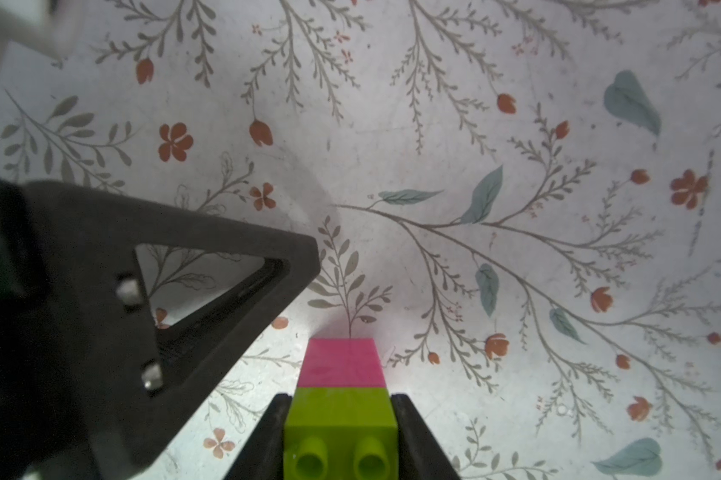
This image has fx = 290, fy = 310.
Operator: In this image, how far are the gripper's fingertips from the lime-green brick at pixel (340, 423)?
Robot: Approx. 0.019 metres.
